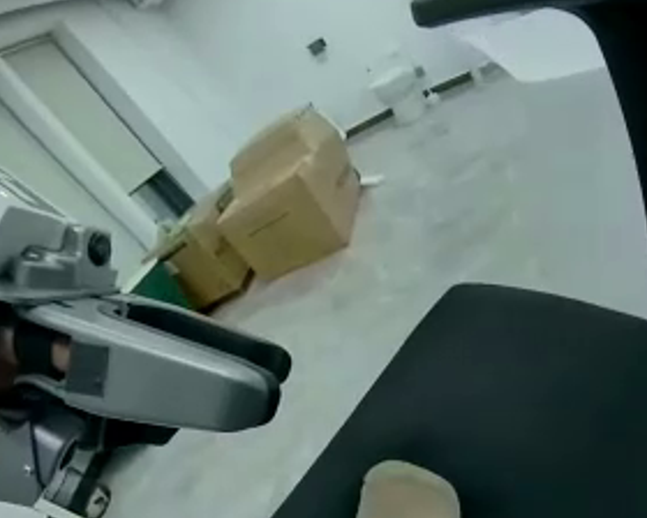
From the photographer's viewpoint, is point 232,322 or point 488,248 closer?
point 488,248

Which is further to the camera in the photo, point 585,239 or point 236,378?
point 585,239

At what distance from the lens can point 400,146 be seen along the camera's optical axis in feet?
9.094

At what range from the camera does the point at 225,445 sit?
1.142m

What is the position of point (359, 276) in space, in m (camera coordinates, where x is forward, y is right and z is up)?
(1.555, 0.158, -0.073)

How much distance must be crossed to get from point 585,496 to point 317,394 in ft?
3.310

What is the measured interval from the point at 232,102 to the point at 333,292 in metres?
3.314

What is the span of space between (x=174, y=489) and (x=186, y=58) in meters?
4.075

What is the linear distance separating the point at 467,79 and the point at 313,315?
3.312 m

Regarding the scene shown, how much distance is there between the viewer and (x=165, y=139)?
3073 mm

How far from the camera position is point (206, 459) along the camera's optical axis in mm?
1133

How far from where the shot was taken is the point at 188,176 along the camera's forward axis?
324.2 centimetres

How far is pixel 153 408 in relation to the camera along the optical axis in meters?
0.120

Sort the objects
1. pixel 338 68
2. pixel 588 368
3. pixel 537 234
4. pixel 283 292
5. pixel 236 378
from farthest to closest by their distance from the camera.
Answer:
pixel 338 68 > pixel 283 292 > pixel 537 234 > pixel 588 368 > pixel 236 378

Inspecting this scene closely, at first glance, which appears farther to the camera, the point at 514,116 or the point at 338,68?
the point at 338,68

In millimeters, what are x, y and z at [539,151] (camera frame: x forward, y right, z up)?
(1595, 1031, 574)

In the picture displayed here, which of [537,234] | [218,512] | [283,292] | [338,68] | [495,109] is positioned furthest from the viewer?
[338,68]

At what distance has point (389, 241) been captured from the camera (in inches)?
65.42

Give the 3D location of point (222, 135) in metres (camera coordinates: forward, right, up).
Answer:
(3.693, -1.030, 1.313)

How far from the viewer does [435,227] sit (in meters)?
1.531

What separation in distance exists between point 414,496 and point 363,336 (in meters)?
1.031

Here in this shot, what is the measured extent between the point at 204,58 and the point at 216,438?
13.266 feet

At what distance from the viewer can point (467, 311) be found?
1.150ft
